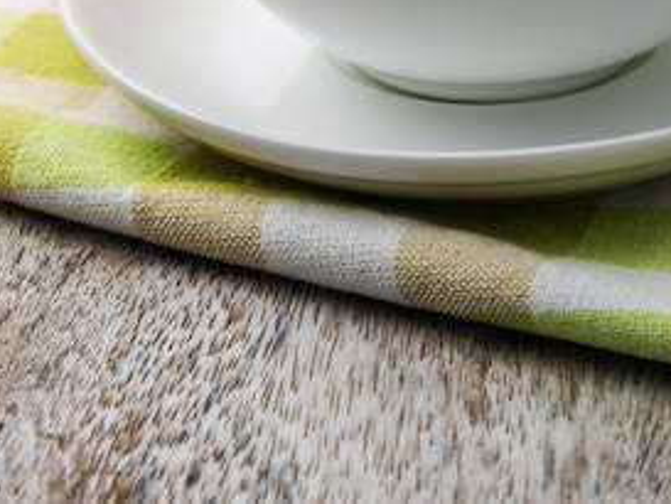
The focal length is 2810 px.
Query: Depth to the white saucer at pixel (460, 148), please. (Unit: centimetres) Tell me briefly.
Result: Estimated at 43.2 cm.
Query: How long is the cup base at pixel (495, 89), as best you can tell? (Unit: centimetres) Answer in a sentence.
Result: I'd guess 4.8 cm.
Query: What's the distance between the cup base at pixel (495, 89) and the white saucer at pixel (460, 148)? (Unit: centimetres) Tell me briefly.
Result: roughly 1.6 cm
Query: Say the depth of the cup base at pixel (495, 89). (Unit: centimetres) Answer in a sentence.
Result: The cup base at pixel (495, 89) sits about 44.4 cm away.
